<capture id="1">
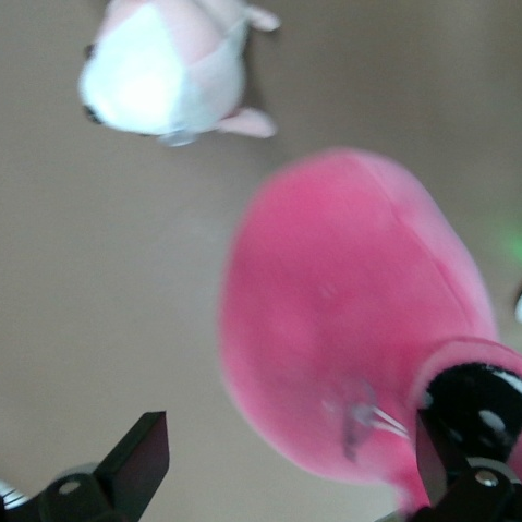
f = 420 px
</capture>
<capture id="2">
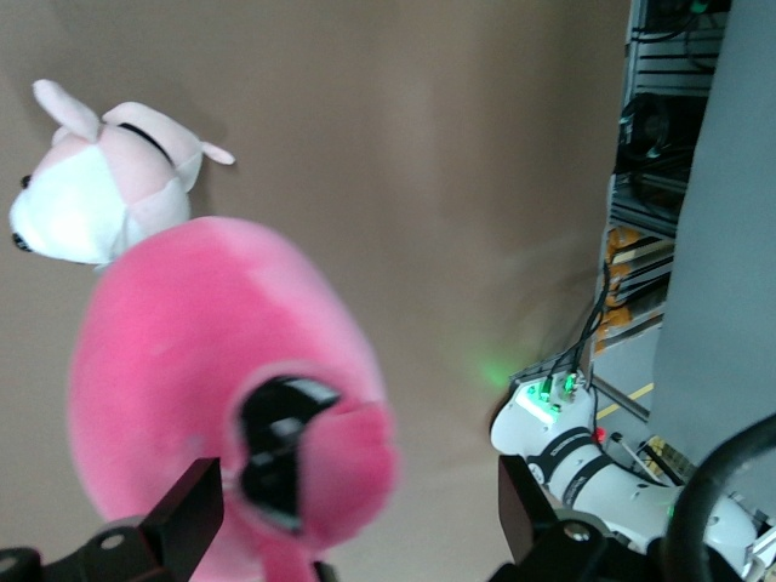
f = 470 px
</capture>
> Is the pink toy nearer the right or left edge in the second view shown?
Left
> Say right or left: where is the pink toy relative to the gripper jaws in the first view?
Right
